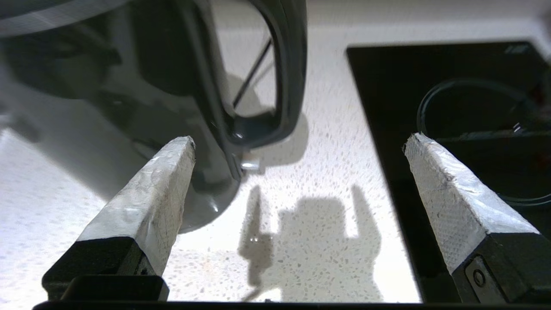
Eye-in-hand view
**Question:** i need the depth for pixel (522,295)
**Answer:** 69 millimetres

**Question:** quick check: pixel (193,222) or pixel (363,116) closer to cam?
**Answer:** pixel (193,222)

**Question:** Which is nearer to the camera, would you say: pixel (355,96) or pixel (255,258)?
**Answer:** pixel (255,258)

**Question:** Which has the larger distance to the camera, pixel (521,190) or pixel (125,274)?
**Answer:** pixel (521,190)

